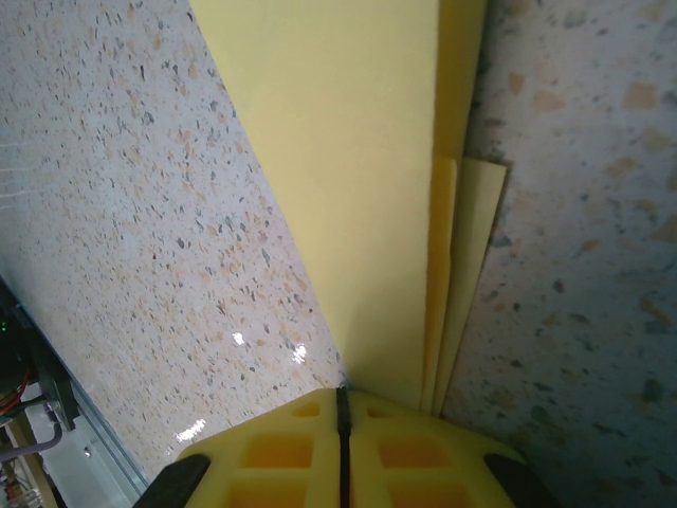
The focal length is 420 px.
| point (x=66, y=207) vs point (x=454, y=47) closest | point (x=454, y=47) |
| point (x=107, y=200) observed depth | 6.2 inches |
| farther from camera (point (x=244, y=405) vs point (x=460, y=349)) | point (x=244, y=405) |
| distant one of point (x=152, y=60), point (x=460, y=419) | point (x=152, y=60) |
